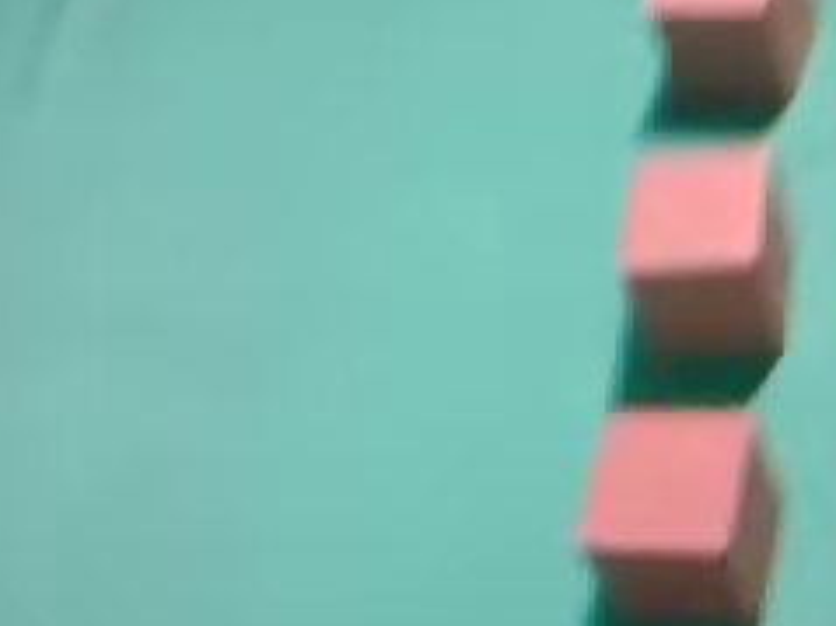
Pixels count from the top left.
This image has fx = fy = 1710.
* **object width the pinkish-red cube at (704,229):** 3 cm
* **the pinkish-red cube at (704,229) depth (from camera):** 35 cm
